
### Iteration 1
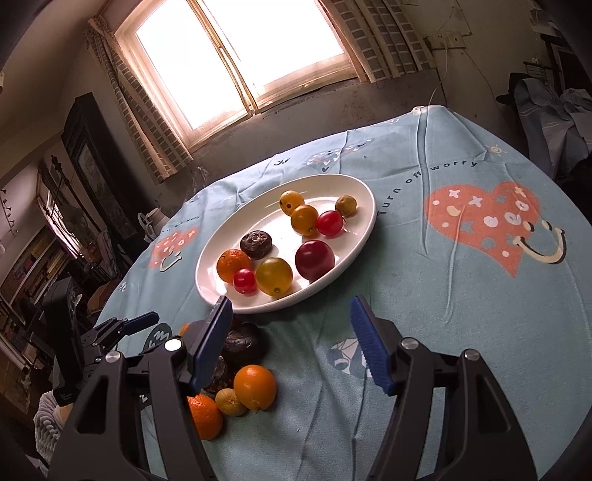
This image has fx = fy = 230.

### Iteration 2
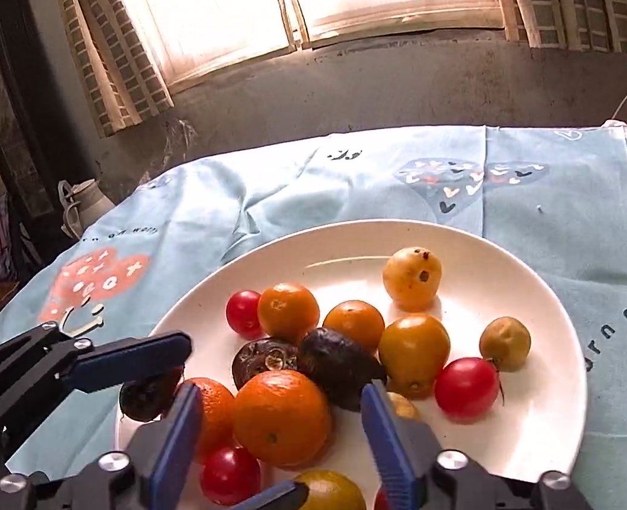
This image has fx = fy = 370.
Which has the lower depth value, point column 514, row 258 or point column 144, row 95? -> point column 514, row 258
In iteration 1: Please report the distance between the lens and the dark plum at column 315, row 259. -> roughly 21cm
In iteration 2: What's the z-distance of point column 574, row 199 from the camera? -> roughly 26cm
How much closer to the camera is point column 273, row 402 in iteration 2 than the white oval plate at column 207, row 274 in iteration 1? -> 15cm
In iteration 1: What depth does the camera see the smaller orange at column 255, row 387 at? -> roughly 14cm
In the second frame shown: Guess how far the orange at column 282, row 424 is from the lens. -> roughly 14cm
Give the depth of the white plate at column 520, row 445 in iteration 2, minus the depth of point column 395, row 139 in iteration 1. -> -24cm
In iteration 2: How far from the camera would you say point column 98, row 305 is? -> roughly 33cm
